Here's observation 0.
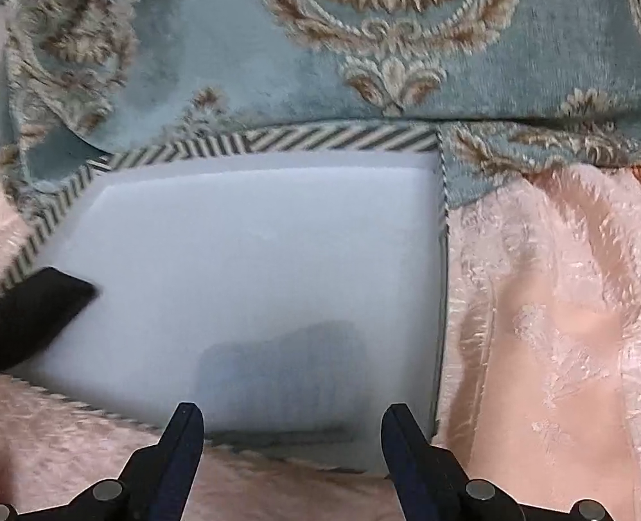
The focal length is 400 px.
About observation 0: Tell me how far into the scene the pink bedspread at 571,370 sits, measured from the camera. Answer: 17.3cm
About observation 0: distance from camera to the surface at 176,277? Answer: 25.8cm
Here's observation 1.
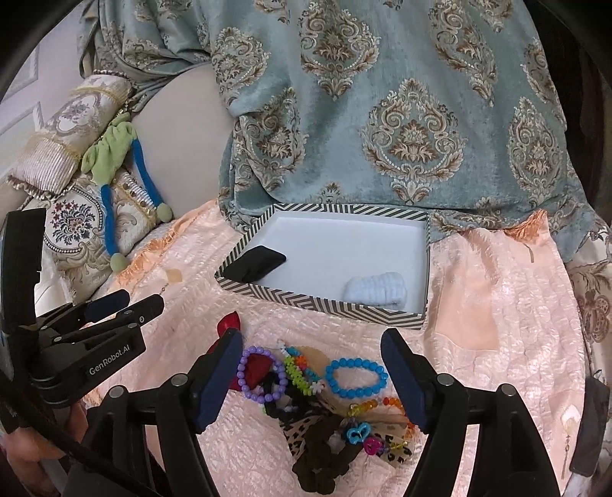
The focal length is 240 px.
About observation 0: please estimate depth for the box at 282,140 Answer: 30.0cm
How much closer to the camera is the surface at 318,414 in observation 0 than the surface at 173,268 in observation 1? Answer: 33.1cm
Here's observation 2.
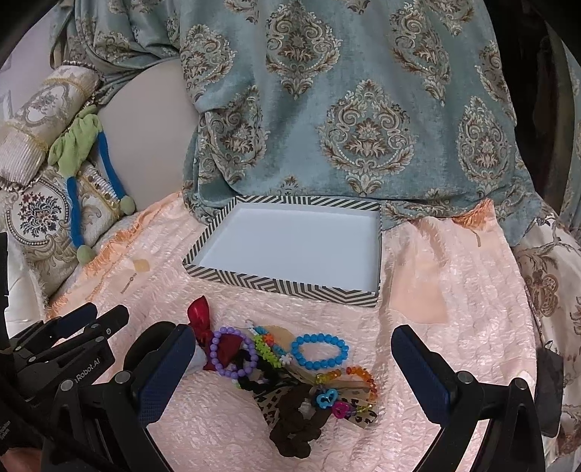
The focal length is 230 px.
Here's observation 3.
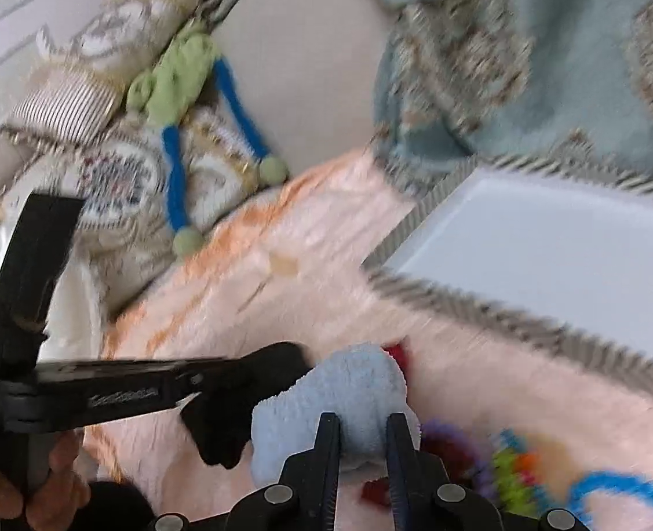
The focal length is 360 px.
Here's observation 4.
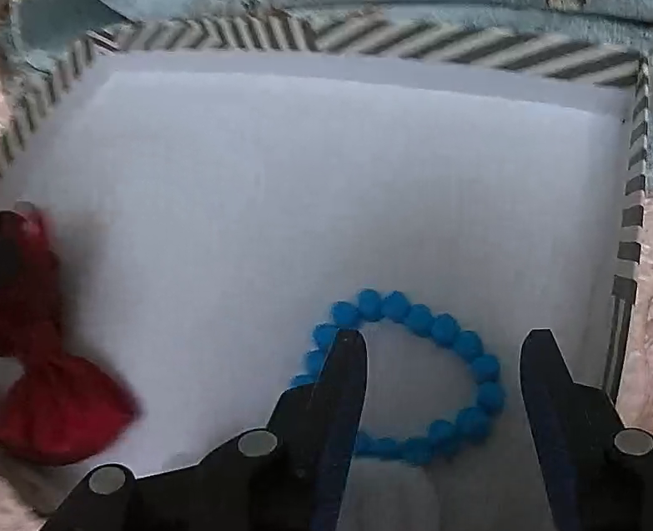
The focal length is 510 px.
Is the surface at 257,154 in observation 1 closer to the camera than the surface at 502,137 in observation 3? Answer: No
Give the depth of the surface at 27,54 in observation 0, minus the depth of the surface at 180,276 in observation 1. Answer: -17.2cm
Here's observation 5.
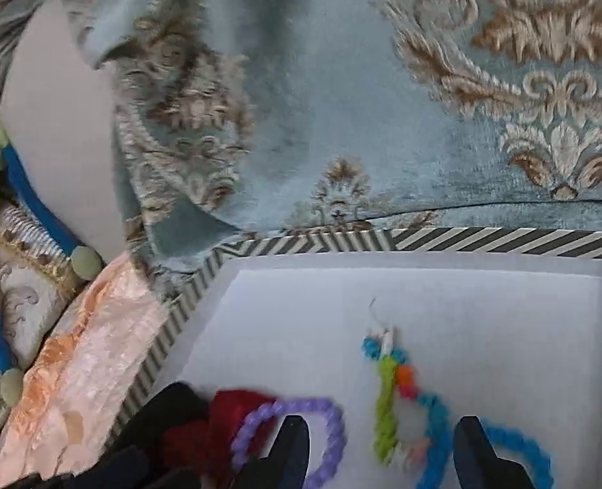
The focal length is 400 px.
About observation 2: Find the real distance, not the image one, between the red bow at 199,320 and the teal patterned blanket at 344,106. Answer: 49.9cm
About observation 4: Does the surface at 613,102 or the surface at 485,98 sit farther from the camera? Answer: The surface at 485,98
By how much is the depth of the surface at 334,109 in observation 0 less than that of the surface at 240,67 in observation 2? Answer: 16.1cm
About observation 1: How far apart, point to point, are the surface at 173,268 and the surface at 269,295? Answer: 28.7cm
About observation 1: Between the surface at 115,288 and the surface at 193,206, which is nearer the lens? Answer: The surface at 115,288
